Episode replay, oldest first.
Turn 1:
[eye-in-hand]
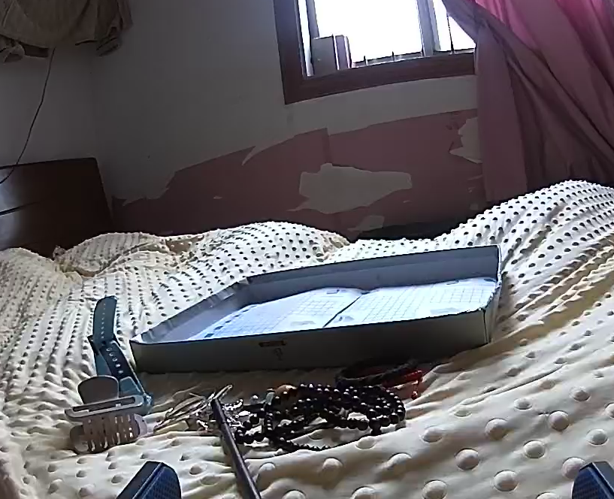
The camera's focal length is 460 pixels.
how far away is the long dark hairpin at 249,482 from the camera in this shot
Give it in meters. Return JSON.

{"estimate_m": 0.19}

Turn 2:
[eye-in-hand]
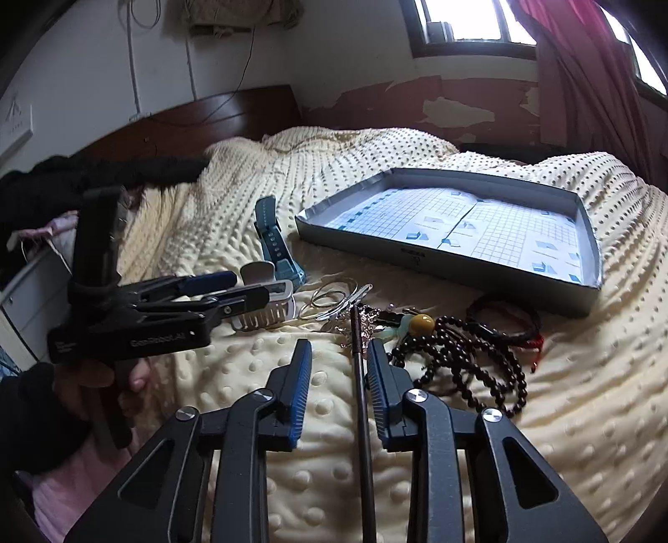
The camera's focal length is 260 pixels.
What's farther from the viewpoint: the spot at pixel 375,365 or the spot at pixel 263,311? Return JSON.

{"estimate": "spot at pixel 263,311"}

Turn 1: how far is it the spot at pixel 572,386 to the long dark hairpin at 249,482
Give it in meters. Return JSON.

{"estimate_m": 0.17}

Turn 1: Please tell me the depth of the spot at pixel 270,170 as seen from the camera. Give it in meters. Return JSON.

{"estimate_m": 1.61}

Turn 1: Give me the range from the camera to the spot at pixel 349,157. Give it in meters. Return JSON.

{"estimate_m": 1.50}

